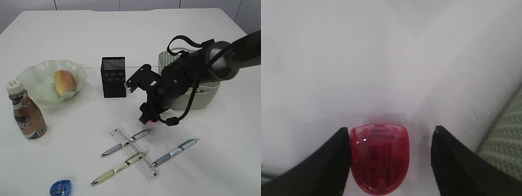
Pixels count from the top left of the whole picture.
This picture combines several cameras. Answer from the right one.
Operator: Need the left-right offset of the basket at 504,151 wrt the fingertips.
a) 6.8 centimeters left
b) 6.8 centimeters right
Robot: b)
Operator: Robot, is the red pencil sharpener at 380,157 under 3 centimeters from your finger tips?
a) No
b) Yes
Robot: b)
